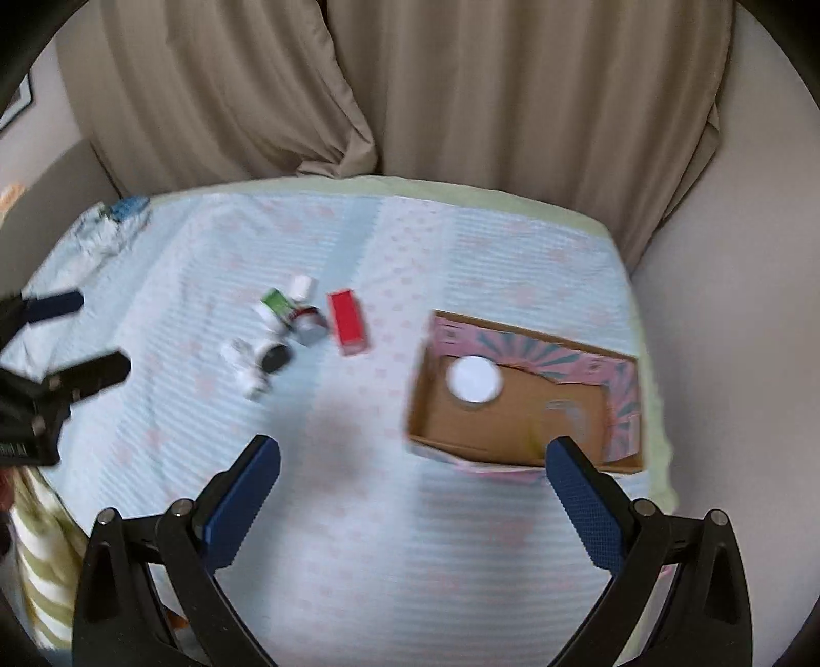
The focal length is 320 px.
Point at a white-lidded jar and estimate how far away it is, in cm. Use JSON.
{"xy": [474, 380], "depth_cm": 41.7}
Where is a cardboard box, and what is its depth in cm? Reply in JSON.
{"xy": [421, 395], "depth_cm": 39.4}
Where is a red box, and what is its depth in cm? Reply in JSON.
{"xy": [347, 322], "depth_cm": 48.6}
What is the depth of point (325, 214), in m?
0.663
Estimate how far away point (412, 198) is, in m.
0.681
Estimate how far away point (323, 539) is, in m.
0.355
